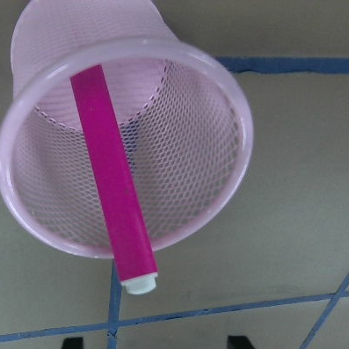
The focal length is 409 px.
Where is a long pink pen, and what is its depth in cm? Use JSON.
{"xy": [111, 189], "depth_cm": 15.2}
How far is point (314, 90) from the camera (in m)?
0.254
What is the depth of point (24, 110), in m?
0.122
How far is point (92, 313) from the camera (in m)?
0.364
